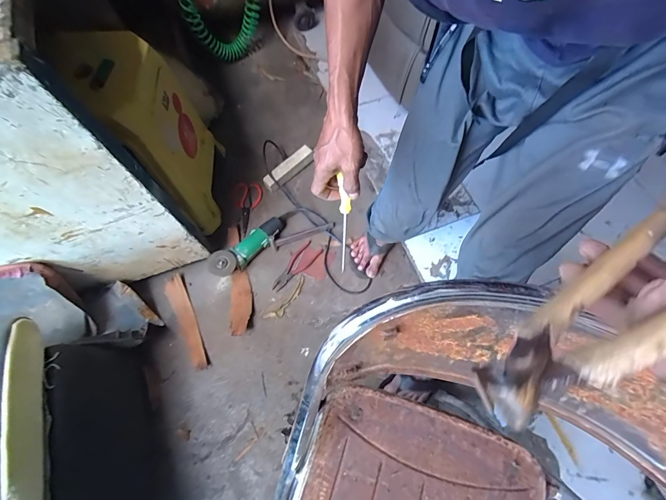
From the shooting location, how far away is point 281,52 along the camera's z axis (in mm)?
1461

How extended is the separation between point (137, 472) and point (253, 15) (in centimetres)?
156.9

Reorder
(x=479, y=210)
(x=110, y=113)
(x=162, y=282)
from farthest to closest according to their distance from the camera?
(x=479, y=210) → (x=162, y=282) → (x=110, y=113)

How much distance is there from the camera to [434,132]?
55.9 centimetres

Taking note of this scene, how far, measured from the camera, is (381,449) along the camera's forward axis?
1.763 feet

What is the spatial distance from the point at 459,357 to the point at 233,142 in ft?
3.710

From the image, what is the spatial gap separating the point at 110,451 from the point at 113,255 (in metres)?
0.430

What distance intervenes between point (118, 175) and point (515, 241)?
0.687 meters

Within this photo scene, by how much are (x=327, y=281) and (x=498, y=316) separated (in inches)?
30.01

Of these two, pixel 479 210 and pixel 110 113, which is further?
pixel 479 210

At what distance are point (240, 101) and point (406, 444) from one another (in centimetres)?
126.8

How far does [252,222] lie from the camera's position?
1.133 metres

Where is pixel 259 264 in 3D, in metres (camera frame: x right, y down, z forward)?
(-0.228, 0.046, 1.067)

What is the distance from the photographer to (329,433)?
541 mm

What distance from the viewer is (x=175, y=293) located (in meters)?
1.035

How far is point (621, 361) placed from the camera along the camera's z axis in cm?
15.1

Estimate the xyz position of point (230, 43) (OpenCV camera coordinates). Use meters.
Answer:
(-0.421, -0.842, 1.408)

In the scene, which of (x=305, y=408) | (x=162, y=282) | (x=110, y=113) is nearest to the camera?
(x=305, y=408)

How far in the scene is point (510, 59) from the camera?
18.64 inches

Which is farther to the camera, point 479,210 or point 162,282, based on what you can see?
point 479,210

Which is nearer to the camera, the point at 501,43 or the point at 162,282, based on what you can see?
the point at 501,43

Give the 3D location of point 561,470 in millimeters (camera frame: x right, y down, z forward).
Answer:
(584, 564, 882)

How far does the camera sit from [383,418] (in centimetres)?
55.5
